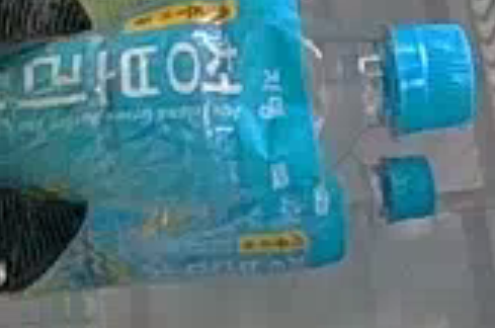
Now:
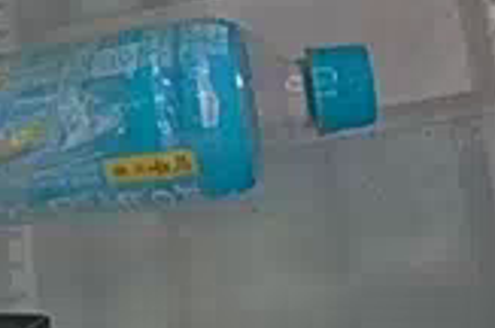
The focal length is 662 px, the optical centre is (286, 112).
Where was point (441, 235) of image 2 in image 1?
[455, 306]
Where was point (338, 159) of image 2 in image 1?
[369, 238]
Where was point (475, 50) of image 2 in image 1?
[485, 154]
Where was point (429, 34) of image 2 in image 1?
[449, 139]
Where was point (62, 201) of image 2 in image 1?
[200, 266]
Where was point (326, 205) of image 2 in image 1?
[358, 276]
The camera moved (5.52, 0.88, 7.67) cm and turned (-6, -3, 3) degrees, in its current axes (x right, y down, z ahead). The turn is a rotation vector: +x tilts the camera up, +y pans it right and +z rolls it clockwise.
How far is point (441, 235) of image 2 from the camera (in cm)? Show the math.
Match in image 1: (455, 306)
Lens distortion: small
Without the rotation = (455, 306) rotated by (6, 3, -3) degrees = (496, 225)
Disparity in x = 496 - 441 = 55 px
Pixels from centre = 496 - 286 = 210 px
Depth = (focal length * move right - pixels from centre * move ahead) / disparity = (662 * 5.52 - 210 * 7.67) / 55 = (3654.24 - 1610.7) / 55 = 2043.54 / 55 = 37.2 cm
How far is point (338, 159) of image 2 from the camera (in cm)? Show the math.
Match in image 1: (369, 238)
Lens distortion: small
Without the rotation = (369, 238) rotated by (6, 3, -3) degrees = (408, 163)
Disparity in x = 408 - 338 = 70 px
Pixels from centre = 408 - 286 = 122 px
Depth = (focal length * move right - pixels from centre * move ahead) / disparity = (662 * 5.52 - 122 * 7.67) / 70 = (3654.24 - 935.74) / 70 = 2718.5 / 70 = 38.8 cm
